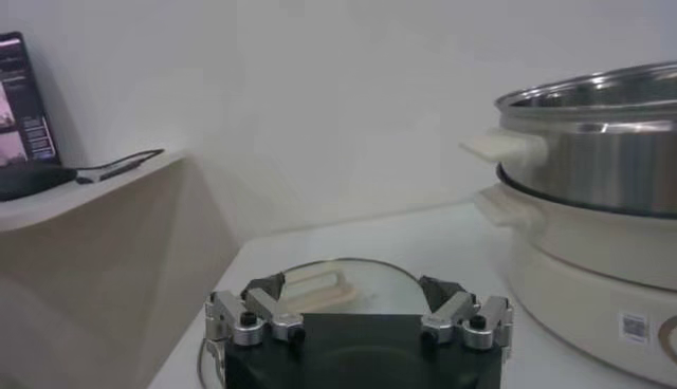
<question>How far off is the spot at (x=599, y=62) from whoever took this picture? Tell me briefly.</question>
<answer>The distance from the camera to the spot at (x=599, y=62) is 591 millimeters.</answer>
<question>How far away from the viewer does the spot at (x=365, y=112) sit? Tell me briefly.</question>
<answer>From where the picture was taken, the spot at (x=365, y=112) is about 637 millimeters away.</answer>
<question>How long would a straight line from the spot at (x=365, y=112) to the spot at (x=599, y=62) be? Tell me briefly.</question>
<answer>The 3D distance between the spot at (x=365, y=112) and the spot at (x=599, y=62) comes to 408 millimeters.</answer>
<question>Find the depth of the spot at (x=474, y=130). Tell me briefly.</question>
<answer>The spot at (x=474, y=130) is at a depth of 635 millimeters.</answer>
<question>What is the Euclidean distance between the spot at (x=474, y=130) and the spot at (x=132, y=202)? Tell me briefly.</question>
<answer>A string stretched from the spot at (x=474, y=130) to the spot at (x=132, y=202) would measure 693 millimeters.</answer>
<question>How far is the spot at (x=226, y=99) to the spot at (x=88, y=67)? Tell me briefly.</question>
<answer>The spot at (x=226, y=99) and the spot at (x=88, y=67) sit about 264 millimeters from each other.</answer>
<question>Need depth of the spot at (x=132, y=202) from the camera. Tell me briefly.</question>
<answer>The distance between the lens and the spot at (x=132, y=202) is 716 millimeters.</answer>
